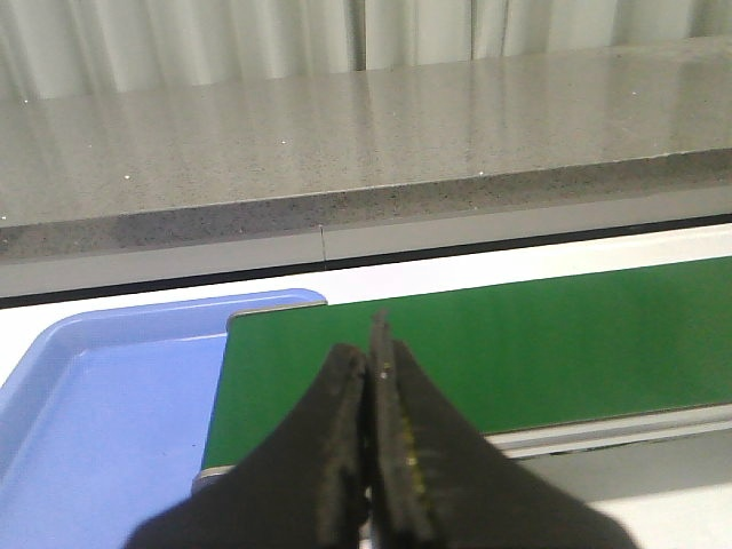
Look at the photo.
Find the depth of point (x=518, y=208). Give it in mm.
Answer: 593
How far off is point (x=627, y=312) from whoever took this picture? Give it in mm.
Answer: 401
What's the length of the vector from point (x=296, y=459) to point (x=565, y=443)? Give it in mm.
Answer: 294
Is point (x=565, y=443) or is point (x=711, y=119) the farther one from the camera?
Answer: point (x=711, y=119)
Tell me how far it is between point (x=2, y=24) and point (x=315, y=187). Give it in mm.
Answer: 709
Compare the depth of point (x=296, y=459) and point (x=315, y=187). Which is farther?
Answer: point (x=315, y=187)
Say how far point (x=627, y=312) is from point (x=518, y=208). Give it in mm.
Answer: 213
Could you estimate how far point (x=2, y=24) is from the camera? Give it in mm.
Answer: 925
